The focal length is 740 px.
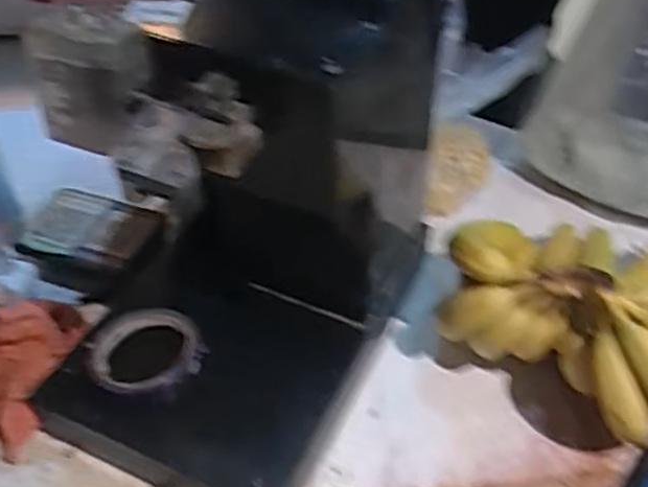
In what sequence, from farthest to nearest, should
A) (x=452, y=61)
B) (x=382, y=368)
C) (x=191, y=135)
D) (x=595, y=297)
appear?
1. (x=452, y=61)
2. (x=382, y=368)
3. (x=595, y=297)
4. (x=191, y=135)

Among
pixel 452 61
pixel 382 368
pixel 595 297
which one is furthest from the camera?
pixel 452 61

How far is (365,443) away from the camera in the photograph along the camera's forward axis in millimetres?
698

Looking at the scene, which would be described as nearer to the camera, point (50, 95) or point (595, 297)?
point (50, 95)

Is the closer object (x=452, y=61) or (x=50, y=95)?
(x=50, y=95)

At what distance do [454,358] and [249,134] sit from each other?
38.7 cm

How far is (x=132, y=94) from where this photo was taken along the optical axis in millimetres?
505

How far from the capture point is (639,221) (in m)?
0.83

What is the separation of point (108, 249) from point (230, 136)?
1.322ft

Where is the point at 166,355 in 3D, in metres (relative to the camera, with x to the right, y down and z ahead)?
(-0.142, 0.101, 0.694)

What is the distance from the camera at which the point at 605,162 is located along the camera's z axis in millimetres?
812

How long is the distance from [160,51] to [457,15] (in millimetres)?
500

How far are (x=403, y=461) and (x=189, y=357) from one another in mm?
216

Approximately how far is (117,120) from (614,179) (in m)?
0.55

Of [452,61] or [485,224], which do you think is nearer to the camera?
[485,224]

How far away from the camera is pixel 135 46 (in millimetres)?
474

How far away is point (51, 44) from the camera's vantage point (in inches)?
18.95

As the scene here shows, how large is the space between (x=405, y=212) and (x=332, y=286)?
15.8cm

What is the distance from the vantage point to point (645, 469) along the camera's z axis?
2.124 feet

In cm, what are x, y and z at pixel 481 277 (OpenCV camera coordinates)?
(13.7, 2.9, 64.2)

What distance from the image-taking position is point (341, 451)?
0.69 meters

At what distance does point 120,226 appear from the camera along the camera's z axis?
841 millimetres

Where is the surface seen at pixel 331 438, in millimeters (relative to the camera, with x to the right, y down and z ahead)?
(8, 176, 692)
